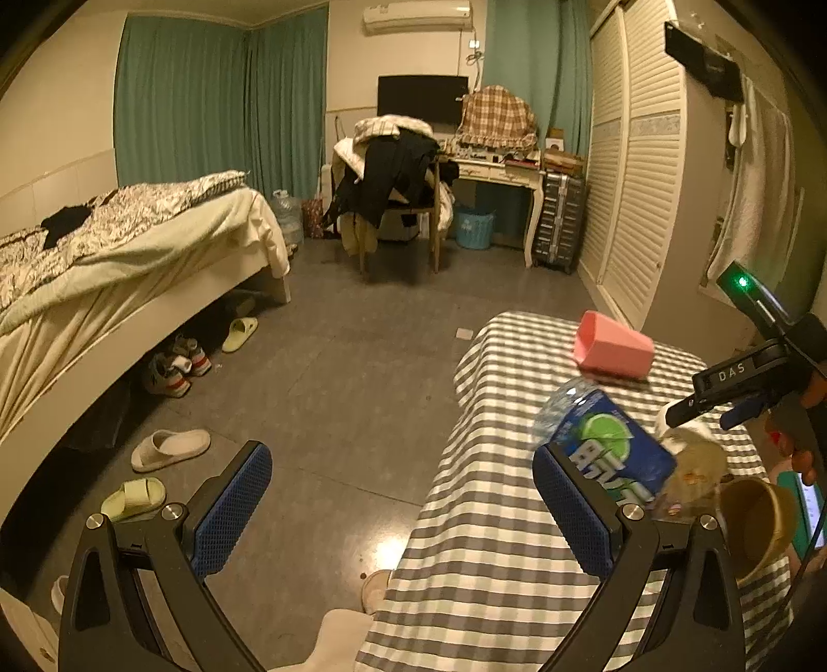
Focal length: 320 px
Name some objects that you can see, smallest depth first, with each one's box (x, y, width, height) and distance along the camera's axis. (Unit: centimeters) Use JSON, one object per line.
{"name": "bed", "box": [356, 312, 434, 360], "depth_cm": 15.2}
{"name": "plastic bottle", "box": [533, 377, 66, 70], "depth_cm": 20.6}
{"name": "pink plastic cup", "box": [573, 311, 81, 68], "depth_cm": 29.0}
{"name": "beige slipper", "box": [131, 430, 80, 43], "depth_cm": 71.7}
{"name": "sneaker", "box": [142, 353, 49, 45], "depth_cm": 89.0}
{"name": "sneaker", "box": [172, 334, 40, 42], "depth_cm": 99.3}
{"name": "beige slipper", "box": [222, 317, 36, 36], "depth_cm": 126.3}
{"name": "wooden chair", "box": [356, 160, 85, 116], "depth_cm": 171.4}
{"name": "black monitor", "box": [377, 75, 91, 51], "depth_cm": 184.8}
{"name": "black suitcase", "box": [532, 172, 54, 102], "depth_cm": 186.8}
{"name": "blue trash bin", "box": [454, 206, 42, 44], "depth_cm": 217.3}
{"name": "plastic bottle", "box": [271, 190, 33, 56], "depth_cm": 218.5}

